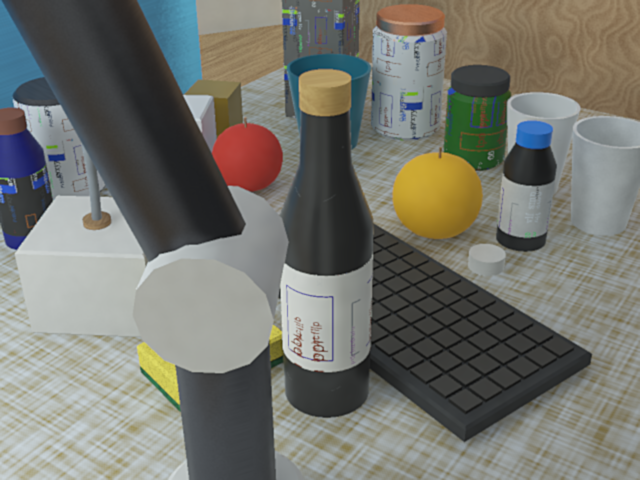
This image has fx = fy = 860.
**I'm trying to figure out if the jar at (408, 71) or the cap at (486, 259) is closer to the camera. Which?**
The cap is closer to the camera.

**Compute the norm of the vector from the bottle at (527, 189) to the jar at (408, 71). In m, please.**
I get 0.252 metres.

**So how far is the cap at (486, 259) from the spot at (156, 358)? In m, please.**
The distance is about 0.295 metres.

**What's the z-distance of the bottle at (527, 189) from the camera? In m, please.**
That's 0.740 metres.

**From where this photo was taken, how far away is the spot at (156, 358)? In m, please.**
The camera is 0.604 metres from the spot at (156, 358).

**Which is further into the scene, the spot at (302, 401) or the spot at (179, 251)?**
the spot at (302, 401)

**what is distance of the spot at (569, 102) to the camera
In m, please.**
0.846 metres, roughly.

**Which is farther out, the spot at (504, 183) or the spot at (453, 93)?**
That's the spot at (453, 93).

